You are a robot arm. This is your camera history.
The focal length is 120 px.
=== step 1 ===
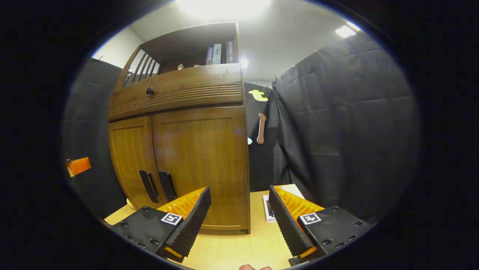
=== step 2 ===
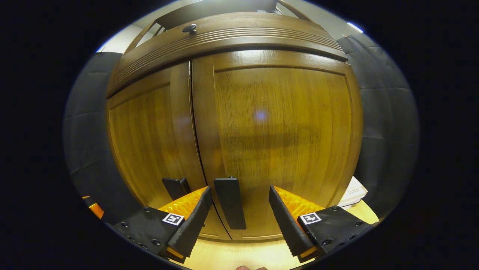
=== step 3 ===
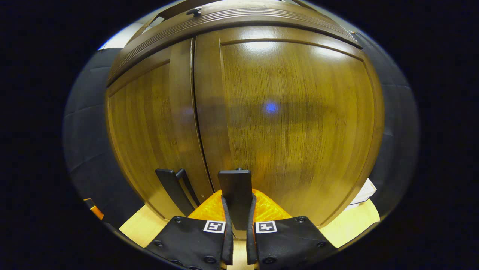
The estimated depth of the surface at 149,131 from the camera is 14.5 cm.
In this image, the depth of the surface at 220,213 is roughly 8.1 cm.
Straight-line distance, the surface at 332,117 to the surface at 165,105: 20.8 cm.
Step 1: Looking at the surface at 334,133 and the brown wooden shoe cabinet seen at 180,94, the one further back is the surface at 334,133.
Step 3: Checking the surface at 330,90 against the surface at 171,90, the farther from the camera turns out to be the surface at 171,90.
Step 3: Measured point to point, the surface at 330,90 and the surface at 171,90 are 19.1 cm apart.
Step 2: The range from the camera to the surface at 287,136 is 15.3 cm.
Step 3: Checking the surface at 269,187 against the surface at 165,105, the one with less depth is the surface at 165,105.
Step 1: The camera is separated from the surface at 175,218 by 6.2 cm.
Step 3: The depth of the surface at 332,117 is 10.9 cm.
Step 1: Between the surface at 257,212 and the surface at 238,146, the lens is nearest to the surface at 238,146.
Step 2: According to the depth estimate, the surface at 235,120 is 15.3 cm from the camera.
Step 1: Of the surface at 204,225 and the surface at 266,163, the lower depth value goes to the surface at 204,225.
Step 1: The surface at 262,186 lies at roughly 119.4 cm from the camera.
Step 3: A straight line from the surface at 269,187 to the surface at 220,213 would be 9.0 cm long.
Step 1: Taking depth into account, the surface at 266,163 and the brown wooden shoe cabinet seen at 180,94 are 110.4 cm apart.
